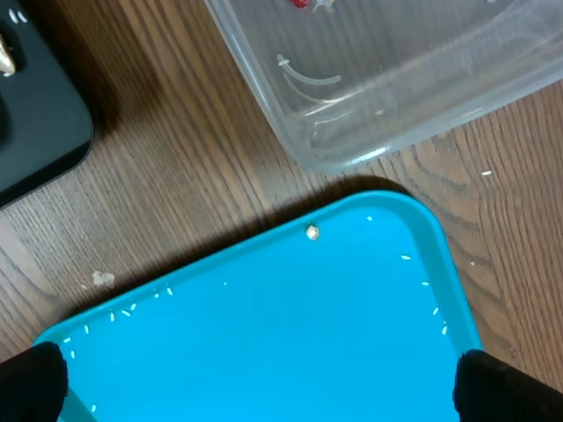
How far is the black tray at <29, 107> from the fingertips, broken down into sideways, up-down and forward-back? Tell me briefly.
It's 13.7 cm left, 2.7 cm up and 17.3 cm forward.
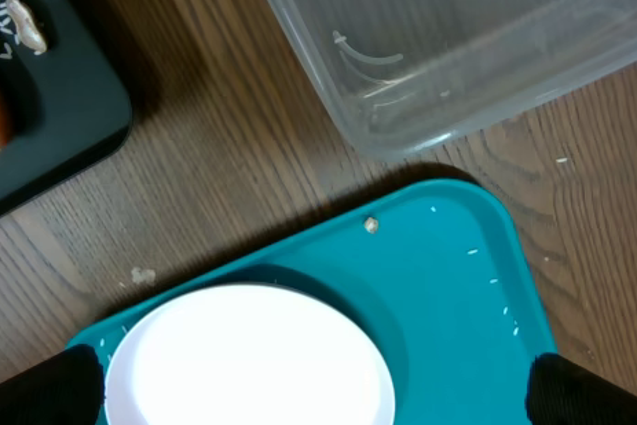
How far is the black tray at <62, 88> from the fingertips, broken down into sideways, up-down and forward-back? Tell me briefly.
It's 13.7 cm left, 2.7 cm up and 17.3 cm forward.
